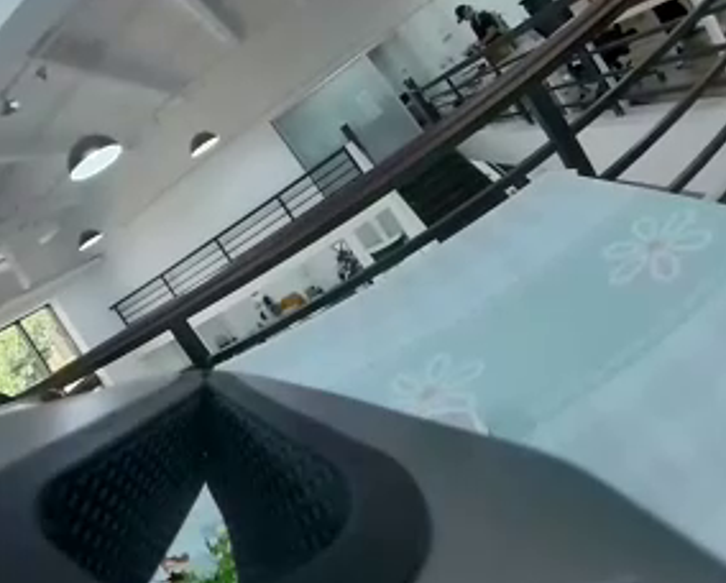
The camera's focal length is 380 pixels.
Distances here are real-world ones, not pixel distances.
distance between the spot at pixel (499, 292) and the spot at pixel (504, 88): 24.5 in
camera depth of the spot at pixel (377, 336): 32.1 in
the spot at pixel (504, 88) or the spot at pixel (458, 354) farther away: The spot at pixel (504, 88)
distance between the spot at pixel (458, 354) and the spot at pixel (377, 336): 8.5 in
